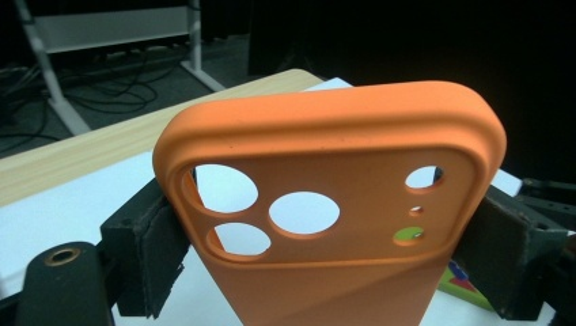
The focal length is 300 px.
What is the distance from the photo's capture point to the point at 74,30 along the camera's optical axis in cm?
132.3

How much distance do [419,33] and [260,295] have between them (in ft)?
3.548

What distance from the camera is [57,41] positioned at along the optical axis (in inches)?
51.47

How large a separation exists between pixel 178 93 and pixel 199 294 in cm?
159.3

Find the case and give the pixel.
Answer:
(326, 224)

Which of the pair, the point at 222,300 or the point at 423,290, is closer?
the point at 423,290

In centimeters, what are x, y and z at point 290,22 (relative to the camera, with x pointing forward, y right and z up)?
(151.0, 1.0, 72.3)

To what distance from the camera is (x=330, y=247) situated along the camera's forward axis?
7.9 centimetres

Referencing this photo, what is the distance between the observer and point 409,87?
0.061 meters

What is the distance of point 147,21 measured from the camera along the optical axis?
59.51 inches

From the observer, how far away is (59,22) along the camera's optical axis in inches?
50.07

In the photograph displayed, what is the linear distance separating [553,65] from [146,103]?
1.605m

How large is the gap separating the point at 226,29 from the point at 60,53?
1152mm

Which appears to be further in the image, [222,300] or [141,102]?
[141,102]

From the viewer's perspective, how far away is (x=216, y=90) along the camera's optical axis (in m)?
1.708

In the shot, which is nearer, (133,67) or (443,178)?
(443,178)

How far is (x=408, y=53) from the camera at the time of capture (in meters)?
1.022

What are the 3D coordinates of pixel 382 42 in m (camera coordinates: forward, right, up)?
(1.116, 0.358, 0.457)
